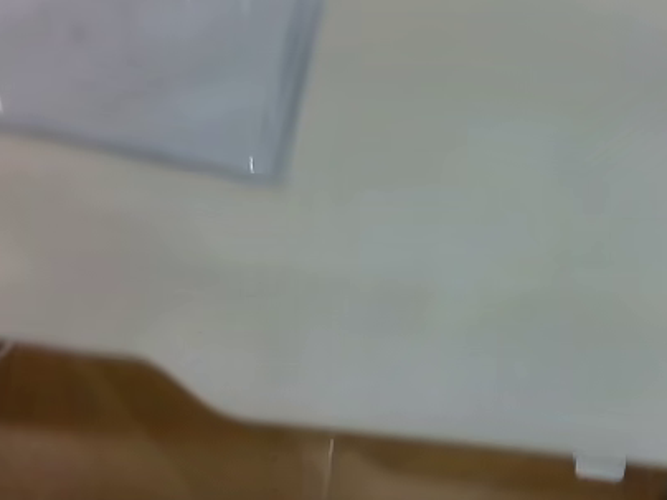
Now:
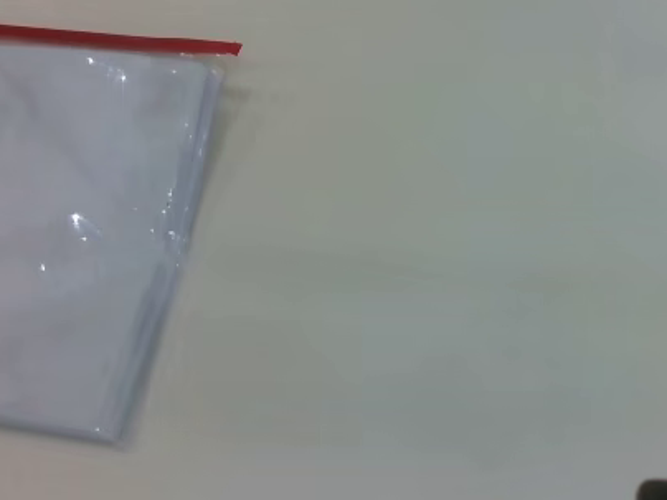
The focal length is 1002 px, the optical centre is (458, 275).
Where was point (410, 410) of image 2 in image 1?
[555, 160]
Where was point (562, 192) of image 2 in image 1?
out of view
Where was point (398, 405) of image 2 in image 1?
[543, 154]
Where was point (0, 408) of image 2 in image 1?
[160, 145]
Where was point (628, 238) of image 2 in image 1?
out of view
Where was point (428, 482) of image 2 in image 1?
[570, 235]
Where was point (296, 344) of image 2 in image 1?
[440, 86]
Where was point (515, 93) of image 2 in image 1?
out of view
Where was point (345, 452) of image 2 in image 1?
[489, 202]
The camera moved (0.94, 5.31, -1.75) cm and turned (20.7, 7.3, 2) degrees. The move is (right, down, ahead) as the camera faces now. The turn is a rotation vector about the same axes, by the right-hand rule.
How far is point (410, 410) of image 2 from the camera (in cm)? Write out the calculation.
Same point in image 1: (555, 160)
Lens distortion: small
Without the rotation = (555, 160) rotated by (-20.7, -7.3, -2) degrees = (429, 527)
Disparity in y = 527 - 410 = 117 px
Pixels from centre = 527 - 275 = 252 px
Depth = (focal length * move down - pixels from centre * move ahead) / disparity = (1002 * 5.31 - 252 * (-1.75)) / 117 = (5320.62 - (-441)) / 117 = 5761.62 / 117 = 49.2 cm
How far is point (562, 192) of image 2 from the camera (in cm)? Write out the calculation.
Same point in image 1: out of view, so can't triangulate
Depth by eye ≈ 57.0 cm
